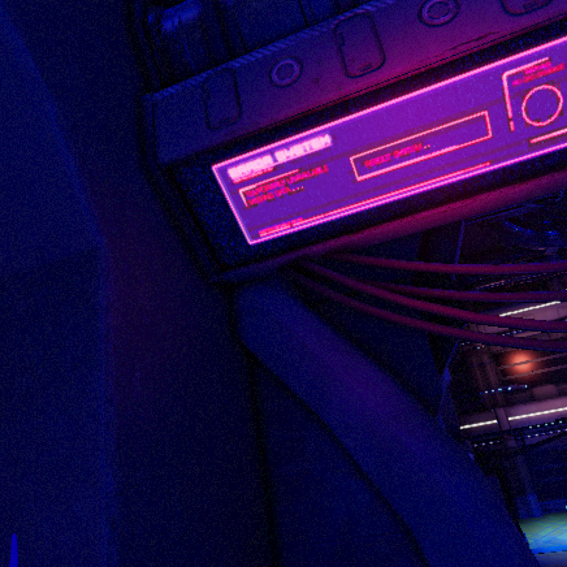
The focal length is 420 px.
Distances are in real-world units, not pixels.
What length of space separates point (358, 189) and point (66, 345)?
3025mm

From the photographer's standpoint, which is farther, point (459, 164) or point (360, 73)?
point (459, 164)

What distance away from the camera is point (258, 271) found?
510 centimetres

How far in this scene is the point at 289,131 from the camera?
4099mm

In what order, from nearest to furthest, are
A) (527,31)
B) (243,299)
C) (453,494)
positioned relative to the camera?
(527,31) → (453,494) → (243,299)

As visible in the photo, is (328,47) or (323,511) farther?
(323,511)

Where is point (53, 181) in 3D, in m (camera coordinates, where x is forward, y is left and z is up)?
(3.64, 1.93, 0.89)

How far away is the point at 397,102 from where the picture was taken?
12.4 ft

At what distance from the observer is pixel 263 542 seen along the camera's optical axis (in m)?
4.86

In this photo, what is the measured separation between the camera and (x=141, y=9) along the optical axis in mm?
4981

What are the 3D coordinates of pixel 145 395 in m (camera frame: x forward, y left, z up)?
(3.69, 1.13, -0.91)

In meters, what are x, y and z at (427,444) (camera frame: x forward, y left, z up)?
(4.51, -1.55, -1.68)

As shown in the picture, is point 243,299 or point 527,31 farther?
point 243,299

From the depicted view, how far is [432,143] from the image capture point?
3.94 meters

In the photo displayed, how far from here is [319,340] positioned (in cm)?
515

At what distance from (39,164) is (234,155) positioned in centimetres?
173

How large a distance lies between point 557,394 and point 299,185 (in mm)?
21118

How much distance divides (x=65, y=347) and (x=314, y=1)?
171 inches

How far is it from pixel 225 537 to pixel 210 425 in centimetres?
100

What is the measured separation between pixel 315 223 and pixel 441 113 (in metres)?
1.72

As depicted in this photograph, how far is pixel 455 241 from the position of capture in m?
7.07

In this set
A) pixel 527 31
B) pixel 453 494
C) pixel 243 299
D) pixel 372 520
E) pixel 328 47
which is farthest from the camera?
pixel 243 299

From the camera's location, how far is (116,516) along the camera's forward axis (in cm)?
317
